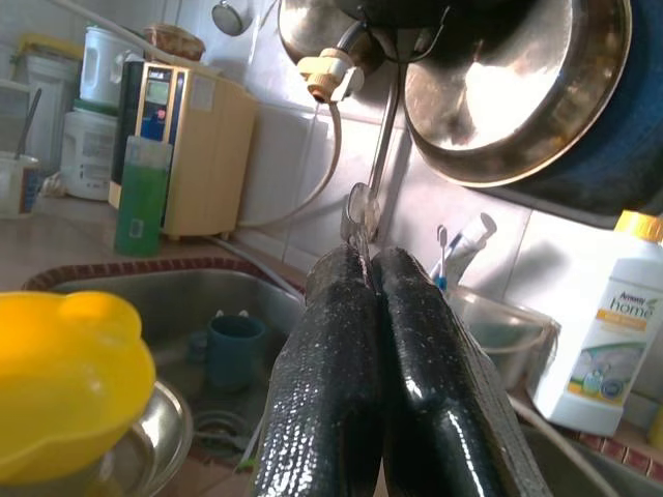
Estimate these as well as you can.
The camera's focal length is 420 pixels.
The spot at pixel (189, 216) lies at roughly 71 cm from the camera.
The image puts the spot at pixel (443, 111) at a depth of 53 cm.
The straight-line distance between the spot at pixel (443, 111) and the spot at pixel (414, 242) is 20 cm.
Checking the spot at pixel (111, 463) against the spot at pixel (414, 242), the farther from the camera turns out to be the spot at pixel (414, 242).
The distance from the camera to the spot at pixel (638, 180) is 43 cm.
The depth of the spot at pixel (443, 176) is 58 cm.
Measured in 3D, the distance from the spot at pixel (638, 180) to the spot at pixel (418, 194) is 27 cm.
